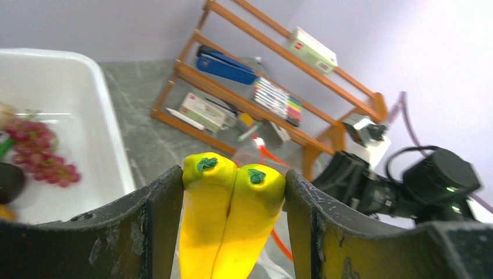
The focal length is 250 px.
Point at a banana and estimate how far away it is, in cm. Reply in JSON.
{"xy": [257, 200], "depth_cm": 12.7}
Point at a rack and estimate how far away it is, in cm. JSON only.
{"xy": [324, 142], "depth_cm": 68.4}
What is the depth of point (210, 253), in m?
0.146
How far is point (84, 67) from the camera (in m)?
0.437
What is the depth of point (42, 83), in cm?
44.0
